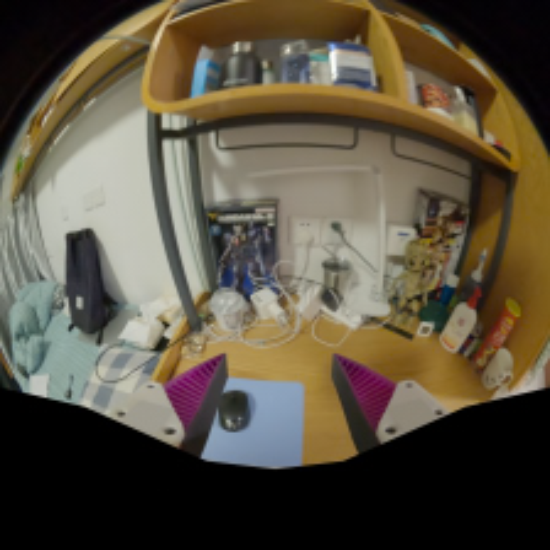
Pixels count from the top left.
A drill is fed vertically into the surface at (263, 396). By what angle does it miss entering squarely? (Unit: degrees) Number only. 1
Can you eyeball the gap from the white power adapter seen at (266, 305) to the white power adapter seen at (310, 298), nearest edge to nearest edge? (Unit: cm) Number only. 3.5
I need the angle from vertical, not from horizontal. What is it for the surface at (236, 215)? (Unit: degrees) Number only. 4
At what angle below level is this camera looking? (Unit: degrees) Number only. 33
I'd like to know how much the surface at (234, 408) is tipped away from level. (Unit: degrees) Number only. 6
